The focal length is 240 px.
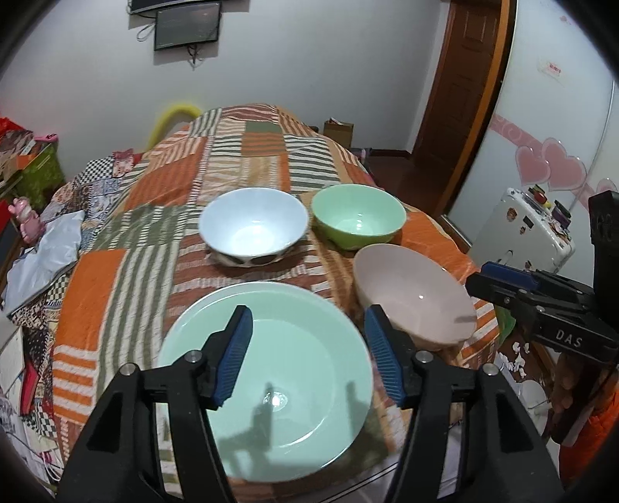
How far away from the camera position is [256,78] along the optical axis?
1243mm

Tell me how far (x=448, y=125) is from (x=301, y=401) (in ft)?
7.563

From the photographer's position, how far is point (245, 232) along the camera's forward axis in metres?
0.343

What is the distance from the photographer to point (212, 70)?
1.082 meters

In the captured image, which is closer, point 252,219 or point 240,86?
point 252,219

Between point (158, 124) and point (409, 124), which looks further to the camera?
point (409, 124)

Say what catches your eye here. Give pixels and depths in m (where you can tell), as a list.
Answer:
- green crate (38, 174)
- pink toy (24, 221)
- patchwork quilt (247, 163): 0.523 m
- dark screen (187, 25)
- brown wooden door (464, 77): 1.298 m

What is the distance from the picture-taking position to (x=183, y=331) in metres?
0.199

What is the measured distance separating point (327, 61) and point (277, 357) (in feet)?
6.023

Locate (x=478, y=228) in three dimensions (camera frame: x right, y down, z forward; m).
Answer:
(1.009, -0.132, 1.163)

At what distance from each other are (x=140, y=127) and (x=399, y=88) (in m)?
2.106

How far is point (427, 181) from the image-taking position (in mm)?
2019

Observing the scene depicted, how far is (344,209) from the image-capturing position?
0.401 meters

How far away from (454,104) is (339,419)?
2318 mm

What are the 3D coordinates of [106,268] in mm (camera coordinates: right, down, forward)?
(-317, 29, 269)

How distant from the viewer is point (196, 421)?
47 millimetres

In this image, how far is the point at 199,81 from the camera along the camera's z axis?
3.614ft
